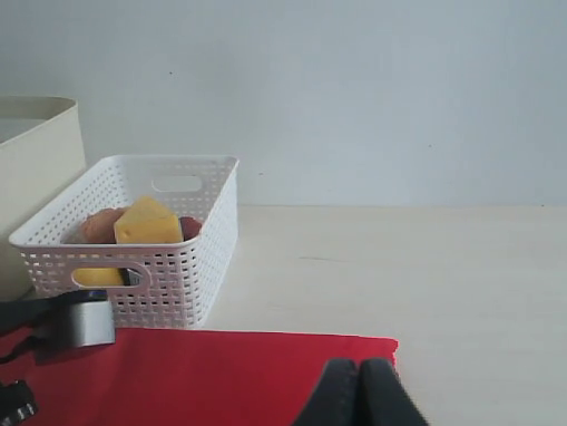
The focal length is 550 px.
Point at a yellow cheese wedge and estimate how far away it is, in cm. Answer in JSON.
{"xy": [147, 222], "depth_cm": 46.6}
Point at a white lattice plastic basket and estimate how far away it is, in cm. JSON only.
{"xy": [174, 294], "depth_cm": 44.5}
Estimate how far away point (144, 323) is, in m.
0.458
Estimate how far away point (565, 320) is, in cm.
48.6
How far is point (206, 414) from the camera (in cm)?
37.2
